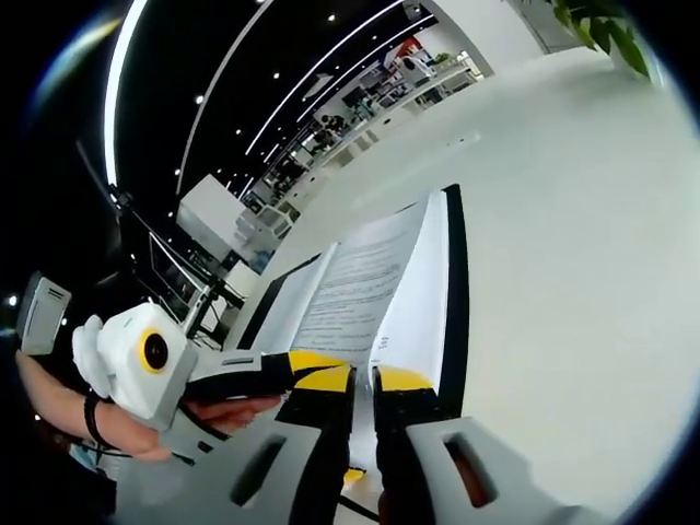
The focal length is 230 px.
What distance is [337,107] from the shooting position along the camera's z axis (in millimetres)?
4706

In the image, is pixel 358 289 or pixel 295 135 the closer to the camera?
pixel 358 289

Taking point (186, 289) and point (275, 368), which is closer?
point (275, 368)

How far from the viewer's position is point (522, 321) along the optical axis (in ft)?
0.35

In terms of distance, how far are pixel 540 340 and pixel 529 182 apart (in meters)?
0.15

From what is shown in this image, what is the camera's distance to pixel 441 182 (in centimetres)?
27.9

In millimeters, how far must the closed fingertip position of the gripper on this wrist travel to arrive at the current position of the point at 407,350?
34

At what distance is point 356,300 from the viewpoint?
0.23m

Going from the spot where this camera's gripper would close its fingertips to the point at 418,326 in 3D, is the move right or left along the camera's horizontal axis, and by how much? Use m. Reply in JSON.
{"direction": "right", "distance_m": 0.037}

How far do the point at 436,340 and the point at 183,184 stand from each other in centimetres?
502.3

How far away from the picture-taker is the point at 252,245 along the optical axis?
394.9 centimetres

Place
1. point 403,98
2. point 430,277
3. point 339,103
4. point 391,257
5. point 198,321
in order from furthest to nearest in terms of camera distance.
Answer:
1. point 339,103
2. point 403,98
3. point 198,321
4. point 391,257
5. point 430,277

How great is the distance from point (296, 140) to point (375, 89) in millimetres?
2301

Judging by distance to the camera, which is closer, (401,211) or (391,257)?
(391,257)

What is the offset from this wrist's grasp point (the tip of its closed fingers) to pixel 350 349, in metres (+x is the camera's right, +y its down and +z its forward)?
(-0.011, 0.006, 0.058)

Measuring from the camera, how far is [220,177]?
448.3 centimetres

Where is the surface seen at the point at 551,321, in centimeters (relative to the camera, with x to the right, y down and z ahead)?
(10.6, 3.0, 9.2)

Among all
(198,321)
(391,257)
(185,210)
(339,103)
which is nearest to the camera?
(391,257)

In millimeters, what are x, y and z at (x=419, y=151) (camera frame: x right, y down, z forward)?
(126, -243, 429)

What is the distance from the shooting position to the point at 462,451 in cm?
4.5

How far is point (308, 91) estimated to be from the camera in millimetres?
4622

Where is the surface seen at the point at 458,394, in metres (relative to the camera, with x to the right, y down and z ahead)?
(0.056, 0.071, 0.107)

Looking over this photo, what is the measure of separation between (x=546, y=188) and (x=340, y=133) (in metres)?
5.65

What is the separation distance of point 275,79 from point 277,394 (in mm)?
4892

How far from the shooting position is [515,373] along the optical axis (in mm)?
92

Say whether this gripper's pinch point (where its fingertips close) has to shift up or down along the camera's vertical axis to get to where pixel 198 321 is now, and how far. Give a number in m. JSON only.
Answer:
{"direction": "down", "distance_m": 0.101}

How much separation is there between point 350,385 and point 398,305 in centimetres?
10.1
